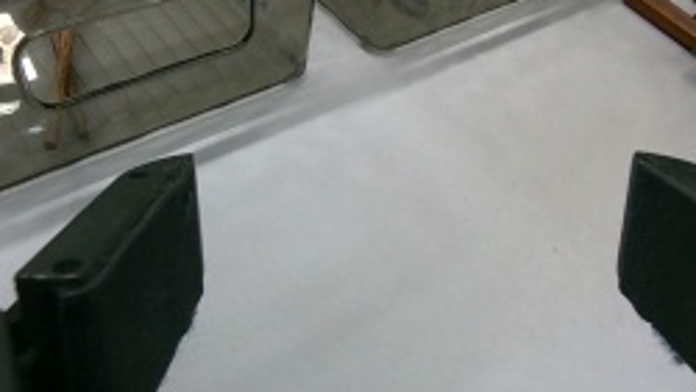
> Checking: how far is the spot at (x=54, y=68) from my camera right now?
about 24.6 cm
> The spot at (x=229, y=226) is how far from the camera?
about 22.1 cm
> how much deeper in the frame is the spot at (x=143, y=56) than the spot at (x=251, y=323)
about 6.6 cm
